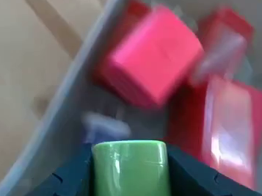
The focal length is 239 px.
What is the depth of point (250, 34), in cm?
16.0
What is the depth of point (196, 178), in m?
0.071
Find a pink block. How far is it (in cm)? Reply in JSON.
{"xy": [155, 55], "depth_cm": 11.2}
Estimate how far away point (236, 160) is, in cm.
12.3
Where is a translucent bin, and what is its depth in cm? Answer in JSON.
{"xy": [53, 134], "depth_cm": 15.7}
